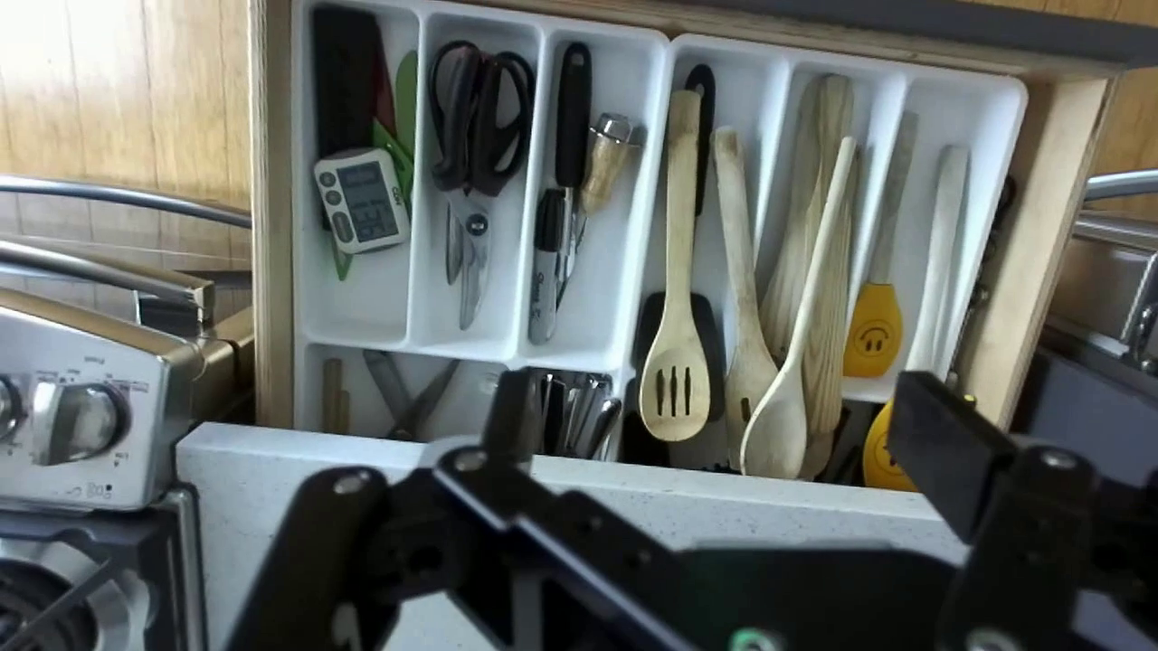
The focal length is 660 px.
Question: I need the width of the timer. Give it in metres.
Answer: 0.063

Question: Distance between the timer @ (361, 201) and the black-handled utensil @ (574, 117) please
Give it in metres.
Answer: 0.189

